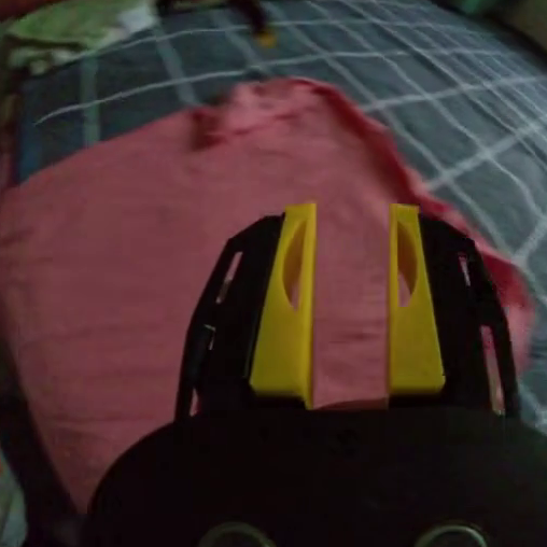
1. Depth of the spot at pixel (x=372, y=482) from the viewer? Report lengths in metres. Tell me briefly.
From where the picture was taken, the spot at pixel (x=372, y=482) is about 0.045 m away.
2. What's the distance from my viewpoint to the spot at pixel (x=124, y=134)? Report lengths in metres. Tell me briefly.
The z-distance from the camera to the spot at pixel (x=124, y=134) is 0.385 m.
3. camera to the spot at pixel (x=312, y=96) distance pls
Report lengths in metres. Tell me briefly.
Relative to the camera, the spot at pixel (x=312, y=96) sits at a depth of 0.429 m.
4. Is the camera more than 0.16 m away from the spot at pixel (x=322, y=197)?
Yes.
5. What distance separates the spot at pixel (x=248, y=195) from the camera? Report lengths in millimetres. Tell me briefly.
In this image, the depth of the spot at pixel (x=248, y=195) is roughly 357 mm.
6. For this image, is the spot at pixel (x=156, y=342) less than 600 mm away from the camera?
Yes.
